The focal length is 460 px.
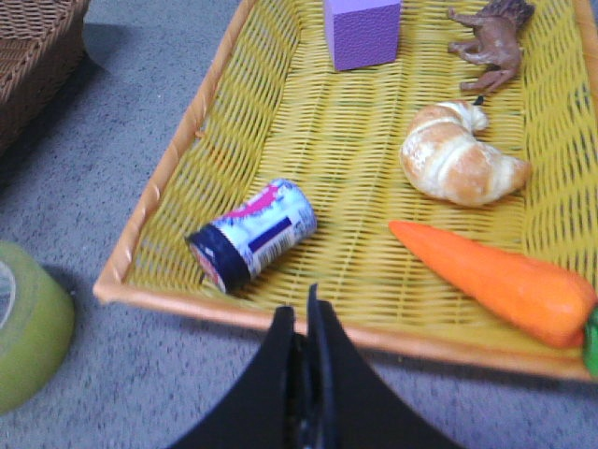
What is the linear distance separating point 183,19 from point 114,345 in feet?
1.339

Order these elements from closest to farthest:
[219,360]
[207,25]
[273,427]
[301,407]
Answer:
[273,427] → [301,407] → [219,360] → [207,25]

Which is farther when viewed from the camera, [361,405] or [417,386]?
[417,386]

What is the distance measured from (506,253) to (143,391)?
23.8 centimetres

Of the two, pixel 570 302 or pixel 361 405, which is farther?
pixel 570 302

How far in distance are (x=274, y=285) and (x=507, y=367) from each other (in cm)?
15.3

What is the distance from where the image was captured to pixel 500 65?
40.0 centimetres

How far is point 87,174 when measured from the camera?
0.418 metres

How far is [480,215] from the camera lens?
341mm

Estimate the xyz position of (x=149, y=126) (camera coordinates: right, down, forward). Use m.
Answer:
(-0.143, -0.085, 0.451)

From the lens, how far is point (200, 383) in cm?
29.5

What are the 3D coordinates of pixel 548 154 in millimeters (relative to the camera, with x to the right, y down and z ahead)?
(186, -43, 342)

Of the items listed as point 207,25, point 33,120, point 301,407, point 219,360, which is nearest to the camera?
point 301,407

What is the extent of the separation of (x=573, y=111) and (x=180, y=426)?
33.8cm

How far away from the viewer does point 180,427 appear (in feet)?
0.920

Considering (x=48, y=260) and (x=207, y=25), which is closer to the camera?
(x=48, y=260)

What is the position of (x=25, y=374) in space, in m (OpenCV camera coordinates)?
(-0.167, 0.099, 0.286)

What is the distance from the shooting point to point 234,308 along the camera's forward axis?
0.249 metres

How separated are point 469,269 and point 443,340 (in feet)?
0.188

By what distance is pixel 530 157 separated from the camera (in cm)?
36.4

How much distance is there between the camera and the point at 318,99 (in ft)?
1.421

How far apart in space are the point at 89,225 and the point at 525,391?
13.32 inches

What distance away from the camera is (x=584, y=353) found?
0.225 meters
